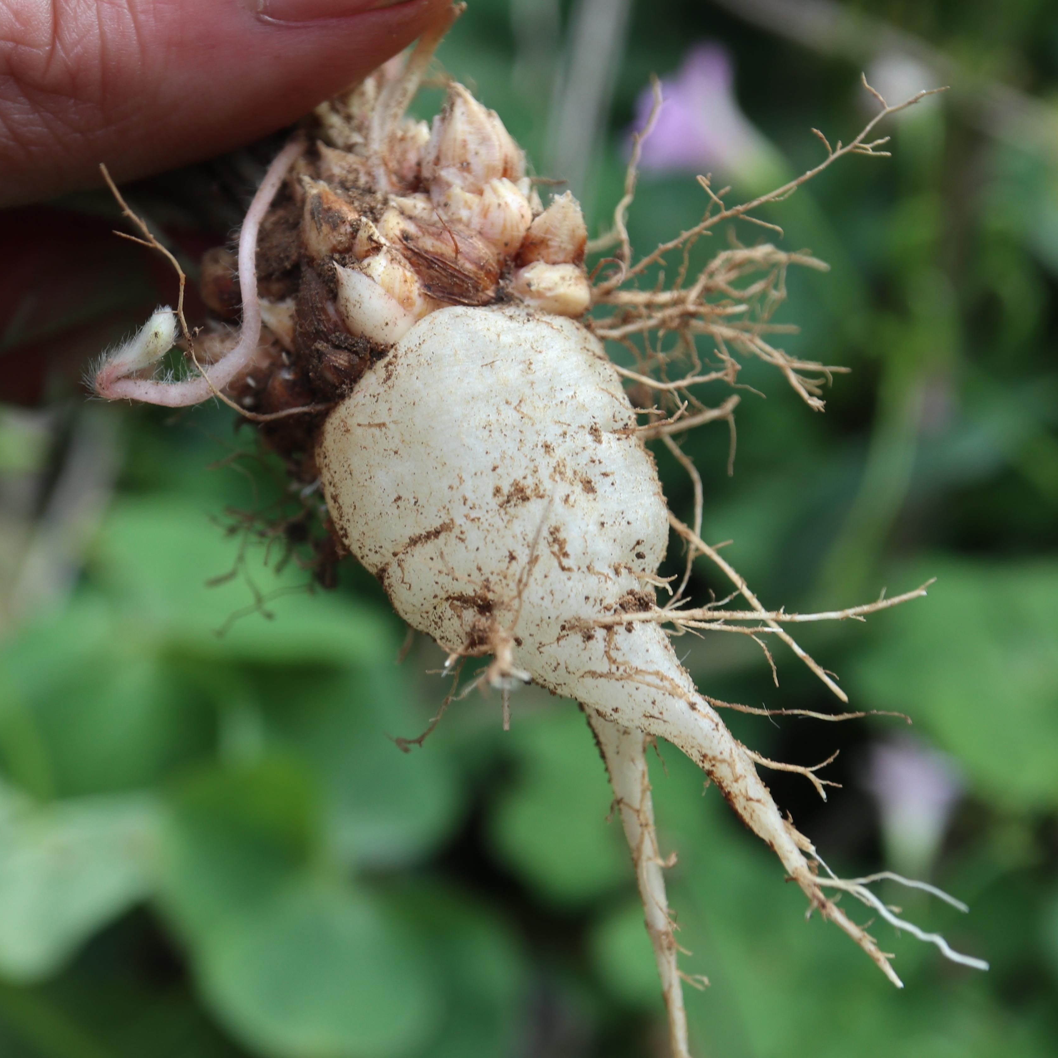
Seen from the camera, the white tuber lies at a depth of 8.5 cm.
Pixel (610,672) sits 8.7 cm from the camera.
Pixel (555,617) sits 8.7 cm from the camera.
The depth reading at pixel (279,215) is 9.0 cm.
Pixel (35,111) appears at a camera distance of 8.1 cm.
